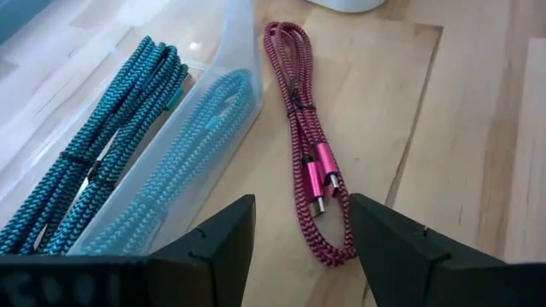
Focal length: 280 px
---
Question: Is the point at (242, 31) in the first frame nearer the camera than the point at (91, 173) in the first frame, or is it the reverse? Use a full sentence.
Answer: The point at (242, 31) in the first frame and the point at (91, 173) in the first frame differ in depth, and the closer of them is the point at (91, 173) in the first frame.

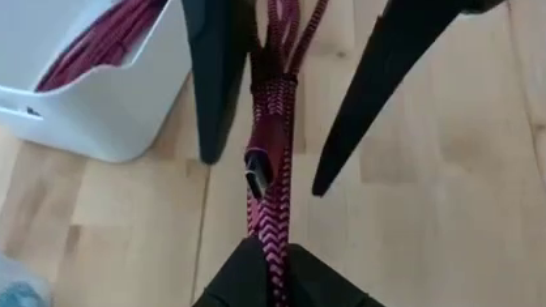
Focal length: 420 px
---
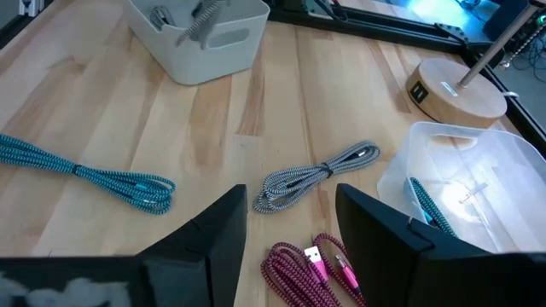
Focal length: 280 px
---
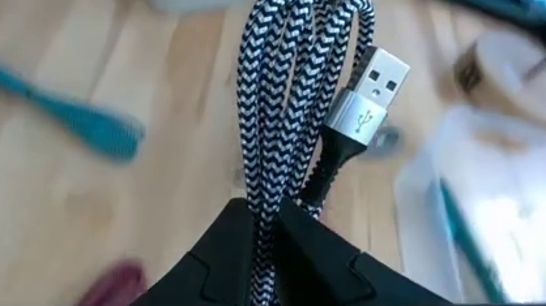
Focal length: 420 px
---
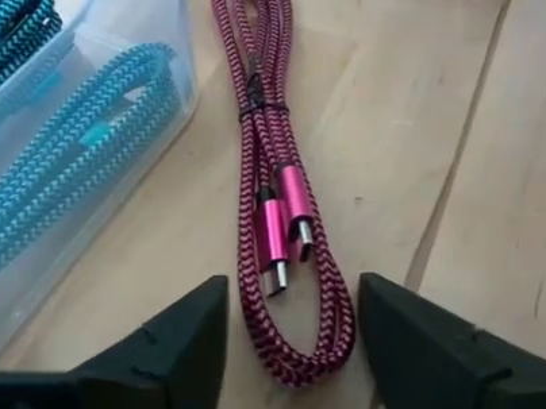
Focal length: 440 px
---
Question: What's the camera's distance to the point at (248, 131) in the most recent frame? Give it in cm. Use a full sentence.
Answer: The distance from the camera to the point at (248, 131) in the most recent frame is 13.3cm.

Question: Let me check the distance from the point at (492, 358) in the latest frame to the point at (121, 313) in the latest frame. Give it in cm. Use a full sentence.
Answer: Going straight from the point at (492, 358) in the latest frame to the point at (121, 313) in the latest frame covers 8.5cm.

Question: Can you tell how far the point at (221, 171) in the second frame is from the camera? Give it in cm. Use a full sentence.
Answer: From where the picture was taken, the point at (221, 171) in the second frame is about 25.8cm away.

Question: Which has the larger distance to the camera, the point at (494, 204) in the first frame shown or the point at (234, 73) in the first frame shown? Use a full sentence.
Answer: Comparing the point at (494, 204) in the first frame shown with the point at (234, 73) in the first frame shown, the object at greater depth is the point at (234, 73) in the first frame shown.

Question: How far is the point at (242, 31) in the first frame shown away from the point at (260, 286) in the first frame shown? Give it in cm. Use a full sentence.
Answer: Going straight from the point at (242, 31) in the first frame shown to the point at (260, 286) in the first frame shown covers 16.7cm.

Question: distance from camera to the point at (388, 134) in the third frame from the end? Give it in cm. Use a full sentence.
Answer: From the lens, the point at (388, 134) in the third frame from the end is about 36.9cm away.

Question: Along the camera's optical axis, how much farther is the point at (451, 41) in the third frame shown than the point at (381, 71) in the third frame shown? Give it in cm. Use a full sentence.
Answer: The camera's distance to the point at (451, 41) in the third frame shown is greater than its distance to the point at (381, 71) in the third frame shown by 8.2cm.

